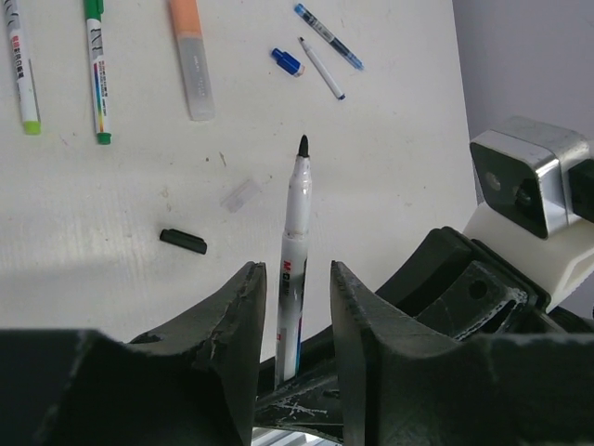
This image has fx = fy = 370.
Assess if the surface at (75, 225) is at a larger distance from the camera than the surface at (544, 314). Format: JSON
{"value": true}
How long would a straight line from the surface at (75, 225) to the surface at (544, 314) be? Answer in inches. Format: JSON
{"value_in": 12.0}
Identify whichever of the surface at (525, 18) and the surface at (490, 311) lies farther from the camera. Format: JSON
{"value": "surface at (525, 18)"}
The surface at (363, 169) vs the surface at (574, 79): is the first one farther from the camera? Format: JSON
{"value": false}
